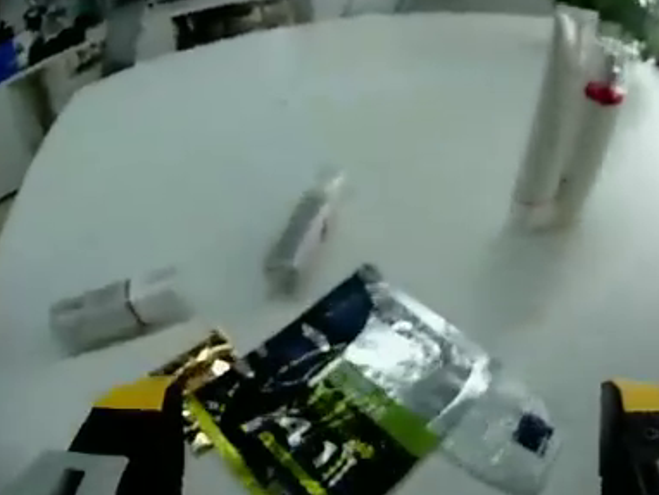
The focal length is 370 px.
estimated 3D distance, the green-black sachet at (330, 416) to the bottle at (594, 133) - 27.6 cm
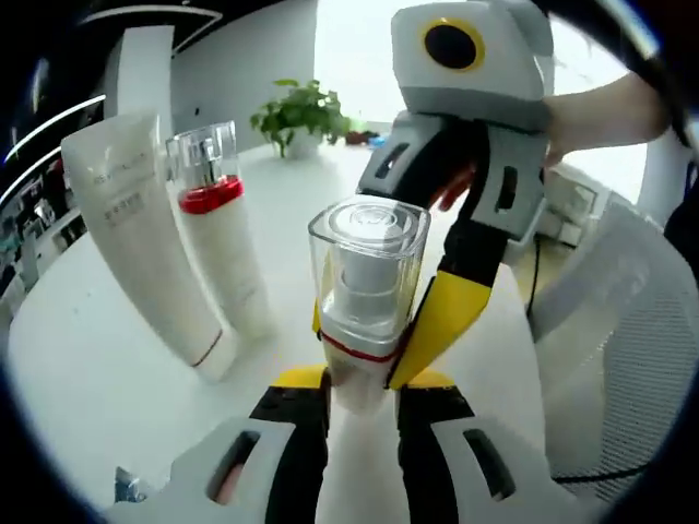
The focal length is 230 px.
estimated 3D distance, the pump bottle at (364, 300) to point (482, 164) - 8.1 cm
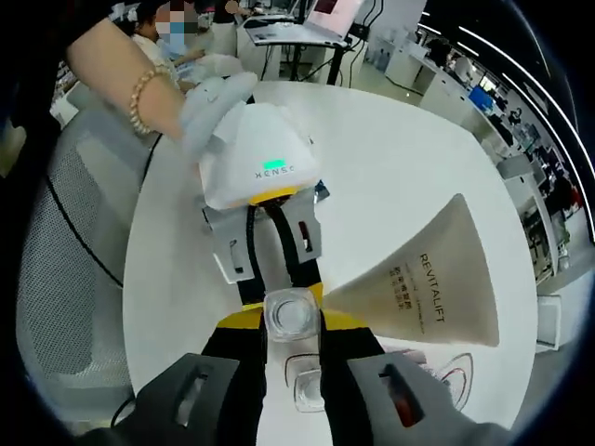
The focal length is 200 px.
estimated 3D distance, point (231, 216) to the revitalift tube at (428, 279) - 13.3 cm
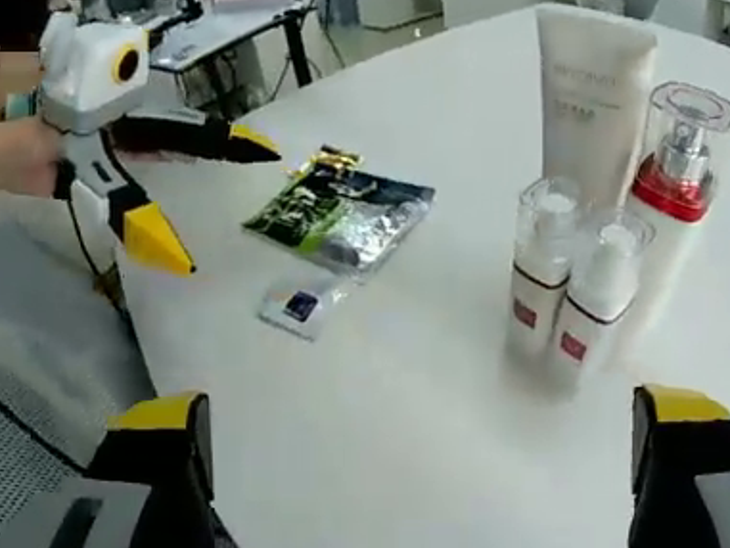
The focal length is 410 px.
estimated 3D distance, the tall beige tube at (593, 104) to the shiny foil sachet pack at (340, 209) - 25.7 cm
